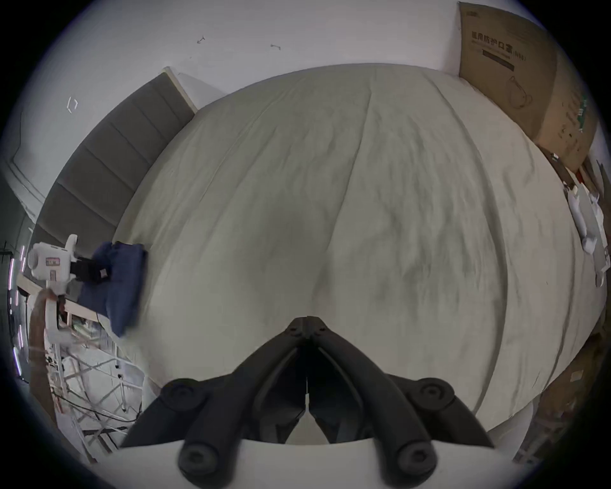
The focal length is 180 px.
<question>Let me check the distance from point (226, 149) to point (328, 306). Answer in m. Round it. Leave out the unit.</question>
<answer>0.39</answer>
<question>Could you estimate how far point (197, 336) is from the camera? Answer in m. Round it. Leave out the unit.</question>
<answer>0.19</answer>
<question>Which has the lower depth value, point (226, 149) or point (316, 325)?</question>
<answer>point (316, 325)</answer>
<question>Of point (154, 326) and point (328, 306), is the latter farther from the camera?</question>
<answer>No</answer>
